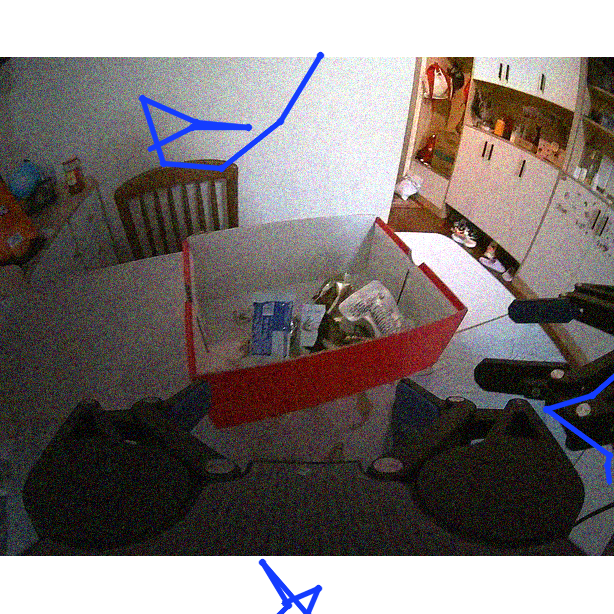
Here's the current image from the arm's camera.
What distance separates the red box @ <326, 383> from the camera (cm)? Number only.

27.2

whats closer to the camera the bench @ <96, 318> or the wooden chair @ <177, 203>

bench

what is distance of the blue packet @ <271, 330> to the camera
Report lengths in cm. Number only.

30.8

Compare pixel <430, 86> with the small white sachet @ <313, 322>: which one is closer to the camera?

small white sachet @ <313, 322>

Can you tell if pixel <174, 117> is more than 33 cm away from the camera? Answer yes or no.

Yes

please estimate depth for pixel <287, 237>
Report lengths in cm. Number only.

38.7

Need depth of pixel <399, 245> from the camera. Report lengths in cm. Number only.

36.5

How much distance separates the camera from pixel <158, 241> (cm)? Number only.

98.9

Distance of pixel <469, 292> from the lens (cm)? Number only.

47.2

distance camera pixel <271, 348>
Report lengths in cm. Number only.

29.5

